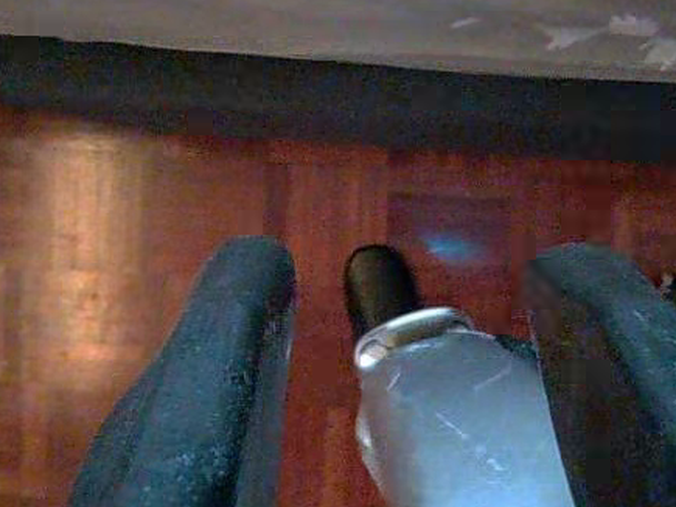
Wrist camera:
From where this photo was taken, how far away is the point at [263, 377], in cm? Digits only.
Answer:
7.1
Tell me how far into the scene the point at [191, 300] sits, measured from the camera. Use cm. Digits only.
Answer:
7.9
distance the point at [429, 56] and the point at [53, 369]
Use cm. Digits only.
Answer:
55.7
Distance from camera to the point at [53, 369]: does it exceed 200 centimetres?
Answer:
No.
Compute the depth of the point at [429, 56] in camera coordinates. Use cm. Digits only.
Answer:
33.9
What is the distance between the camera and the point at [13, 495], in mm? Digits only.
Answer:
712
